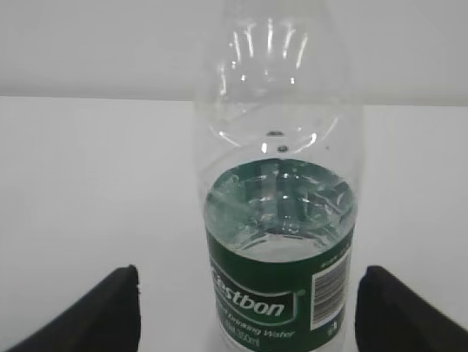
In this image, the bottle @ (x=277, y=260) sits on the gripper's right.
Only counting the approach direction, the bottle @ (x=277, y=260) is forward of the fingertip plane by 1.9 cm.
